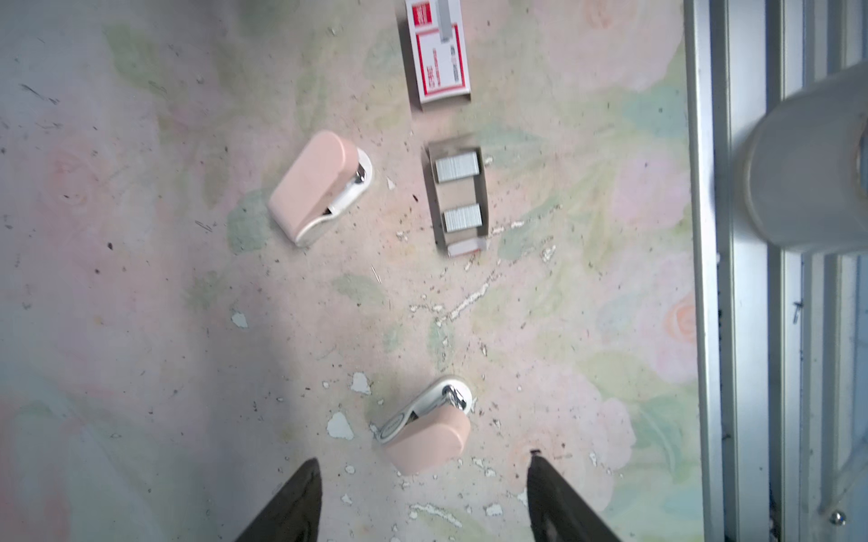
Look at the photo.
Question: Should the gripper move right or left so that it ends up closer to the stapler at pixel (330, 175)?
Answer: left

Question: Moving 6 cm along the pointing direction, do the gripper's fingertips undershoot the stapler? Yes or no?
Answer: yes

Question: Considering only straight-line distance, is the red-and-white box at pixel (435, 23) more than 27 cm from the gripper's fingertips? Yes or no?
Answer: no

Question: Does the stapler need to move down or up in the image so that it reaches the red-and-white box at pixel (435, 23)?
Answer: up

